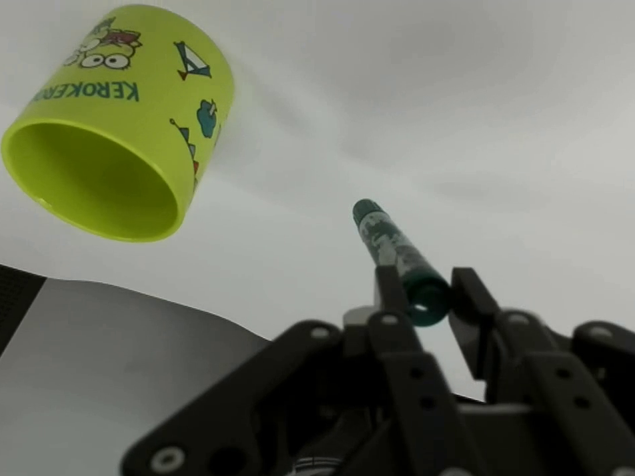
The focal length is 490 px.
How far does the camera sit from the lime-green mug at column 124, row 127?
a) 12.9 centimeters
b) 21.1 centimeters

b

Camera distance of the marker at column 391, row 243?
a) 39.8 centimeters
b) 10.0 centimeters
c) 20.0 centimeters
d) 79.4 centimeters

c

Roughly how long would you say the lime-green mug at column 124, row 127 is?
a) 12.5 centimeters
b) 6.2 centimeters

a

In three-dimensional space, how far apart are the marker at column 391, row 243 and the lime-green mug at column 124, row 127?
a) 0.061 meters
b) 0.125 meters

b

